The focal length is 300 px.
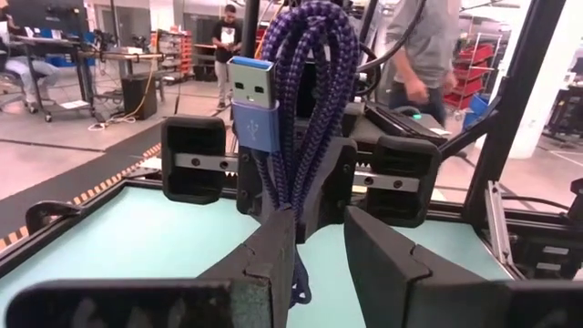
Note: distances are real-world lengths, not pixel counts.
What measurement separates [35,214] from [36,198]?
2132mm

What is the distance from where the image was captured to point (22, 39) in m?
3.360

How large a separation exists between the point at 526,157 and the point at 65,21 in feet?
19.012

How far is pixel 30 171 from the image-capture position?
7.887 feet

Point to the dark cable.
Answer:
(342, 80)

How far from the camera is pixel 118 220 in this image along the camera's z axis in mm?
500

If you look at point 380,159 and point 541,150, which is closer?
point 380,159

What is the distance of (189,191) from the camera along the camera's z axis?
0.215 m

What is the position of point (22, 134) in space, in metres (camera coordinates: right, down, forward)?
(-2.887, -0.344, 3.097)

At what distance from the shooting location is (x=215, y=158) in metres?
0.207

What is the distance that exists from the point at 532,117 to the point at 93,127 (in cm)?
509.3

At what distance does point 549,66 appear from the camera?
3046 mm

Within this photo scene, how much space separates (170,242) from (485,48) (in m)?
5.102

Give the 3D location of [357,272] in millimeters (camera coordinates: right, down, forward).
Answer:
(19, 32, 89)

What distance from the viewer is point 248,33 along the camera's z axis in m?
0.957

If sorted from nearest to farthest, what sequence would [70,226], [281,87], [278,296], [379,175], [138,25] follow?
[278,296], [281,87], [379,175], [70,226], [138,25]

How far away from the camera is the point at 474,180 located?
560 millimetres

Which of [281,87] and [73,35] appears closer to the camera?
[281,87]
